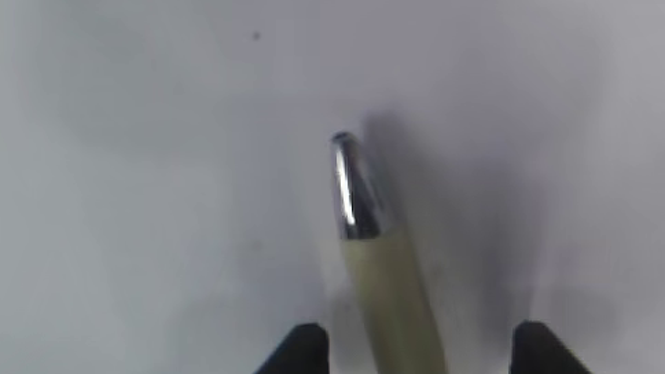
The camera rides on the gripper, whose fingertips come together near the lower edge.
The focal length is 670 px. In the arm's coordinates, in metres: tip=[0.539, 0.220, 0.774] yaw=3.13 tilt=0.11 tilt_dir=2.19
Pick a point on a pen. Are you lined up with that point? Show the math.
Pen: pixel (381, 286)
Where the gripper would land: (421, 373)
Error right in the picture ≈ -0.007 m
Error up in the picture ≈ 0.020 m
Picture right, in the arm's axes = (cos(yaw), sin(yaw)) = (cos(3.13), sin(3.13)) = (-1.000, 0.012)
Picture up, in the arm's axes = (-sin(yaw), cos(yaw)) = (-0.012, -1.000)
Move = error right × picture right + error up × picture up = -0.007 × (-1.000, 0.012) + 0.020 × (-0.012, -1.000) = (0.007, -0.020) m
New position = tip + move = (0.539, 0.220) + (0.007, -0.020) = (0.546, 0.200) m
Length of the move = √(0.007² + (-0.020)²) = 0.021 m
Lined up (within 0.02 m)? 0.021 ≥ 0.02, so no
